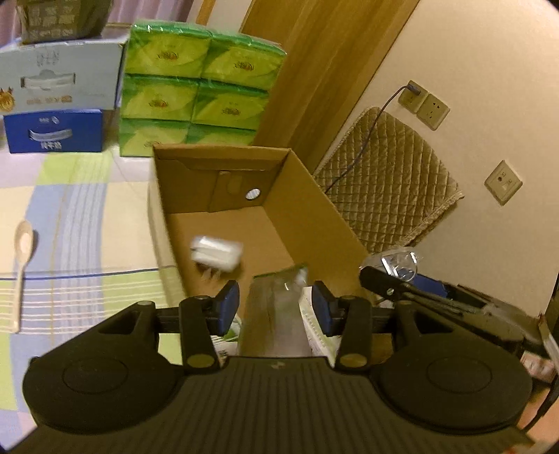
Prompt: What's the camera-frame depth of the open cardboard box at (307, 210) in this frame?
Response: Approx. 37.9 cm

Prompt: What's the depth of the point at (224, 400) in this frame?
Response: Approx. 4.6 cm

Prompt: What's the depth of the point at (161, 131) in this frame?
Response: Approx. 41.3 cm

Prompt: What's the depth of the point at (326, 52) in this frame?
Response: Approx. 63.3 cm

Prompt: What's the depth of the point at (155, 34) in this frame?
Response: Approx. 28.0 cm

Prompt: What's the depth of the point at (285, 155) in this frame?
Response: Approx. 40.0 cm

